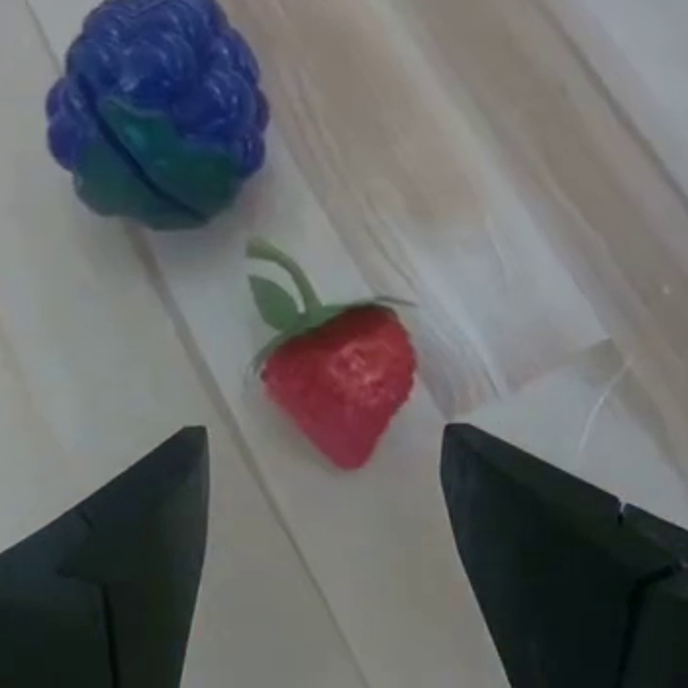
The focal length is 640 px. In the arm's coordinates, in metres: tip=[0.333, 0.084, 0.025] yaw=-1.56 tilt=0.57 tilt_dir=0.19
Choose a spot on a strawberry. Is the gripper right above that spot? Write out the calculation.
Strawberry: at (336, 363)
Going straight down, the gripper lands at: (330, 451)
Gap right in the image: about 0.002 m
Gap up in the image: about 0.017 m
Image right, in the arm's axes = (cos(yaw), sin(yaw)) = (cos(-1.56), sin(-1.56)) = (0.011, -1.000)
Image up, in the arm's axes = (-sin(yaw), cos(yaw)) = (1.000, 0.011)
Move = gap right * image right + gap up * image up = 0.002 * (0.011, -1.000) + 0.017 * (1.000, 0.011) = (0.017, -0.002) m
Goal = tip + move = (0.333, 0.084) + (0.017, -0.002) = (0.350, 0.082) m
Distance to move = sqrt(0.017^2 + (-0.002)^2) = 0.017 m
Lined up (within 0.02 m)? 0.017 < 0.02, so yes
